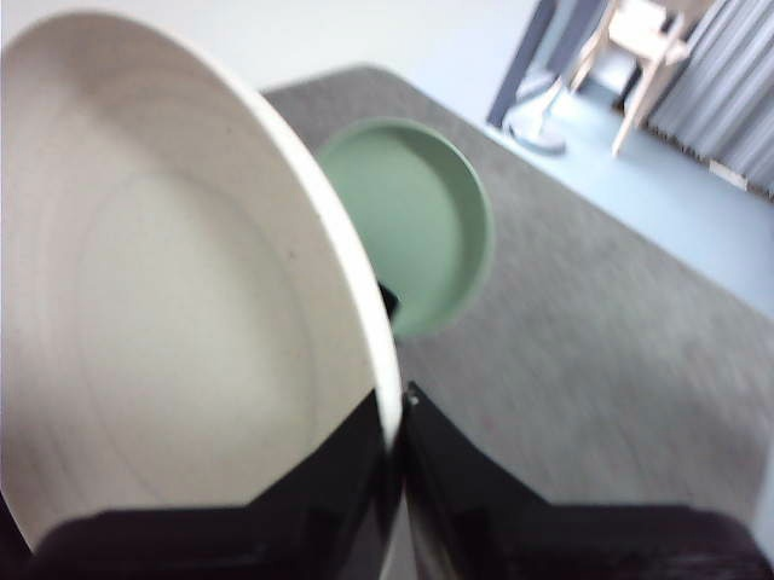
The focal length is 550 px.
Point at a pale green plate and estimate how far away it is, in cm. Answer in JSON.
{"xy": [417, 222], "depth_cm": 49.7}
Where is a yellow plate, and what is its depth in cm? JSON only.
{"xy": [171, 303], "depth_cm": 18.5}
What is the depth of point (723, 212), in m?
2.613
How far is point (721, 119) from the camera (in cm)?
277.1
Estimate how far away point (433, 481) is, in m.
0.086
